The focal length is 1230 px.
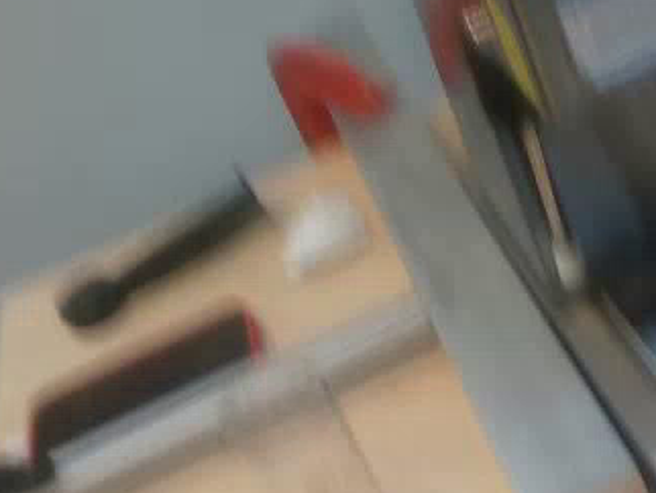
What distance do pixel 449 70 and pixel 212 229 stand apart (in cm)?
29.9

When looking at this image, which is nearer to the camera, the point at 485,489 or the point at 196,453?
the point at 485,489

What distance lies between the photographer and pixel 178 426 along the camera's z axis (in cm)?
68.5

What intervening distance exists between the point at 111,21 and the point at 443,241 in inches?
23.97

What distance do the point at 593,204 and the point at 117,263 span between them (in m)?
0.42

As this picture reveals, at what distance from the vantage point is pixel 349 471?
52.3 cm

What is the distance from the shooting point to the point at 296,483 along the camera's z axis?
510 mm

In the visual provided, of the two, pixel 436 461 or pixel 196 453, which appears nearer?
pixel 436 461

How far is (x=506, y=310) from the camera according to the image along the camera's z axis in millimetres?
608

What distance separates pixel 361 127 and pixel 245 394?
317 mm

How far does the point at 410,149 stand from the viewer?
76.7 centimetres

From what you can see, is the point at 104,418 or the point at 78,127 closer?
the point at 104,418

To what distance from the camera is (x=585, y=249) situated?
56.6cm

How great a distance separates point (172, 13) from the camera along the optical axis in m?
1.19

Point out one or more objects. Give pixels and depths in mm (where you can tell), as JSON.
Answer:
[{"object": "metal rail", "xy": [194, 414], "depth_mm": 689}, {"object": "clear measuring glass", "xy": [337, 485]}, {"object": "espresso machine", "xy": [602, 159], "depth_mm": 544}]

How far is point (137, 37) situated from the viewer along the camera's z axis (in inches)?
47.07

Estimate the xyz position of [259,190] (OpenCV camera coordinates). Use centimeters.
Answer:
(-4.9, -4.0, 89.8)

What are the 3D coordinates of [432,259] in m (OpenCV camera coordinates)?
(0.057, 0.007, 0.665)
